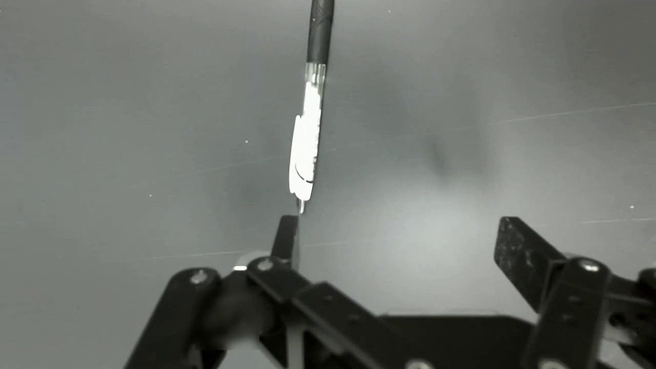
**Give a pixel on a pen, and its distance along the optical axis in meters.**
(308,138), 0.232 m

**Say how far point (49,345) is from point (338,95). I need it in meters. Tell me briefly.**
That's roughly 0.287 m.

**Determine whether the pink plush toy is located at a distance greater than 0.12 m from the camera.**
There isn't a pink plush toy in this view.

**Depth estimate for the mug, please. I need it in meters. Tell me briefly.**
I don't see a mug.

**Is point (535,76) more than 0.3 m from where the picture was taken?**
no

